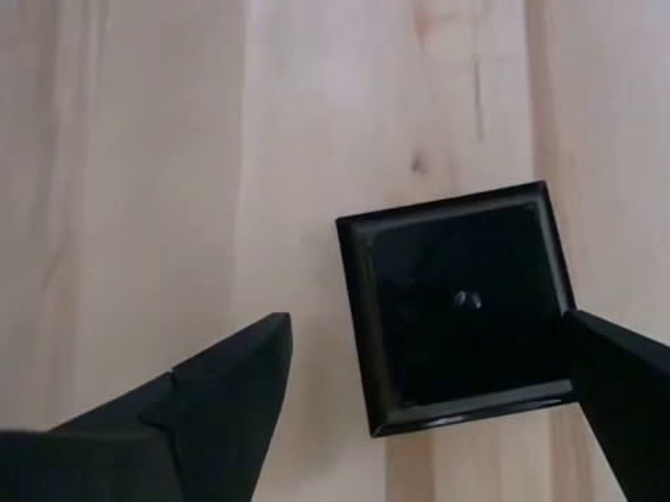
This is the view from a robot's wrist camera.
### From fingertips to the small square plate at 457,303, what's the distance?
0.9 cm

